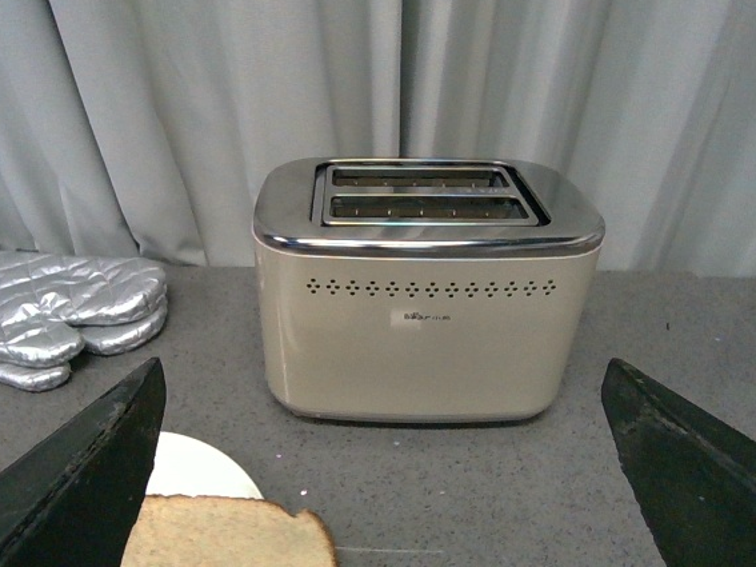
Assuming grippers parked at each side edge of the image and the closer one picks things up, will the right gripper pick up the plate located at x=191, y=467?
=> no
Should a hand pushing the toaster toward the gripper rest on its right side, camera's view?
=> yes
